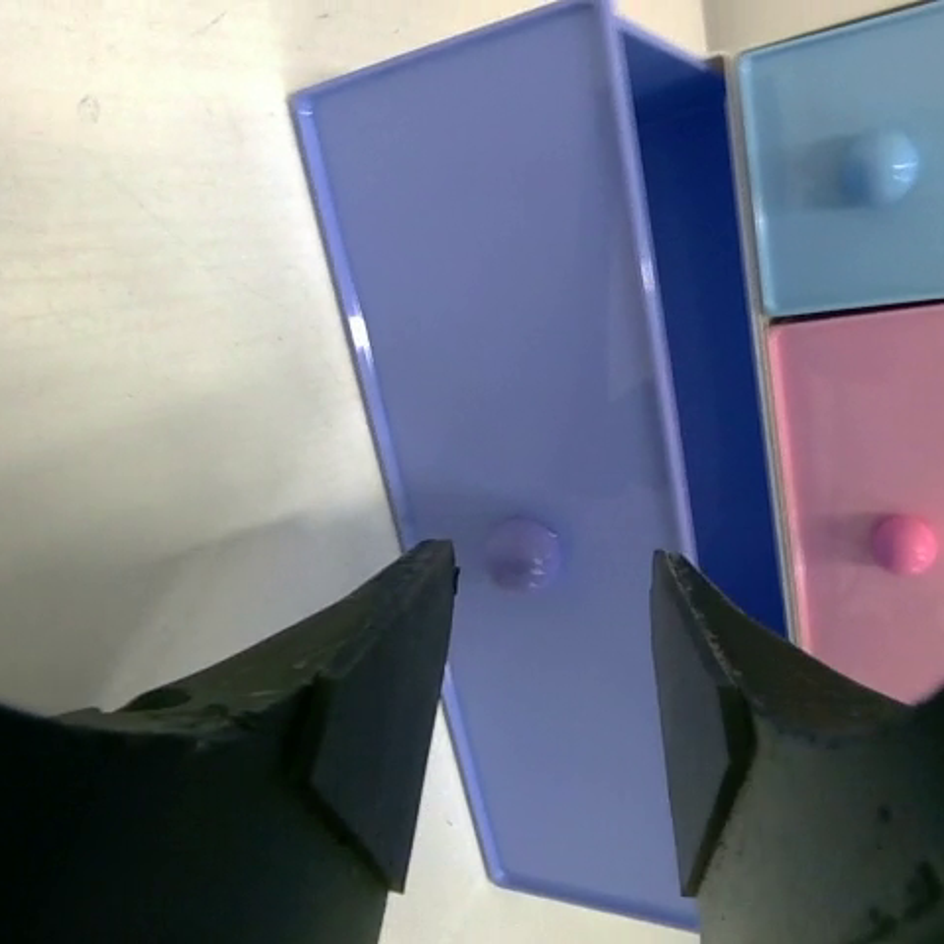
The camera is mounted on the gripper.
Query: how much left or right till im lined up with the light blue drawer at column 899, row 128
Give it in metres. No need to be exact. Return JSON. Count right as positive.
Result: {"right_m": 0.09}
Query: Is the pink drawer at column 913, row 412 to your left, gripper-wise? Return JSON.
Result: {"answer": false}
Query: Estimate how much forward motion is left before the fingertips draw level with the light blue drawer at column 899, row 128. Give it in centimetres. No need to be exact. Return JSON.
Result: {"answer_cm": 12}
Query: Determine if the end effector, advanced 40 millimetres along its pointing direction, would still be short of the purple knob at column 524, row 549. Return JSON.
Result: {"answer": false}
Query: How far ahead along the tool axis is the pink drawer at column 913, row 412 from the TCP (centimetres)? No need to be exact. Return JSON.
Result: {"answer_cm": 8}
